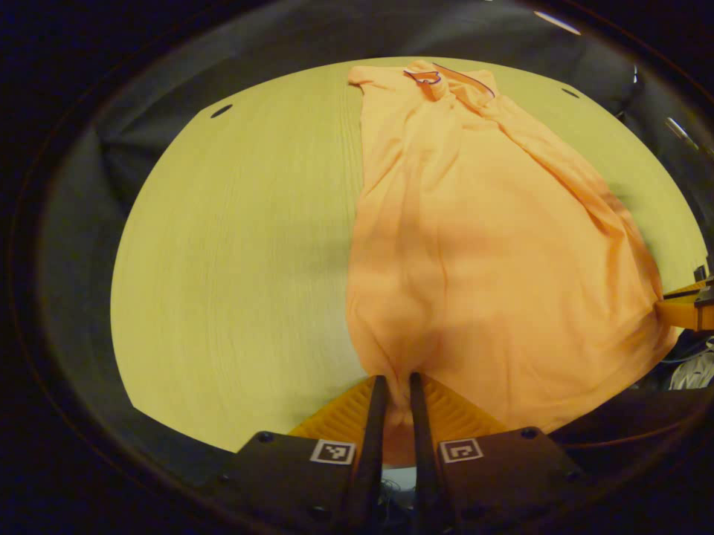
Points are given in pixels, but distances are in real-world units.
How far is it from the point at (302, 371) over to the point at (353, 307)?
The distance of the point at (302, 371) from the point at (353, 307) is about 6.1 cm.
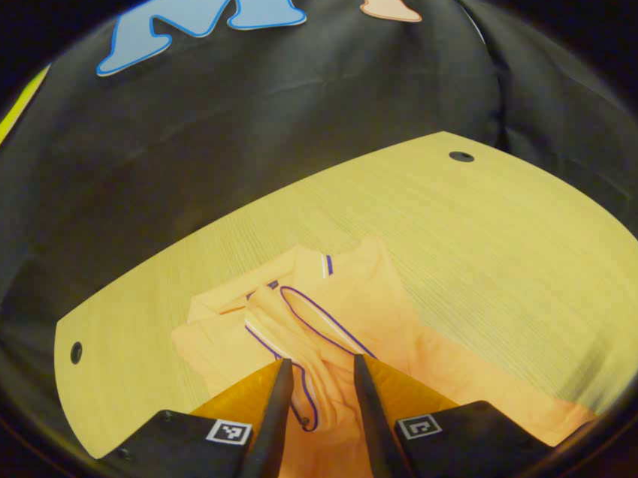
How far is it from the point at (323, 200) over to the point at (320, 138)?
The distance of the point at (323, 200) from the point at (320, 138) is about 15.2 cm.
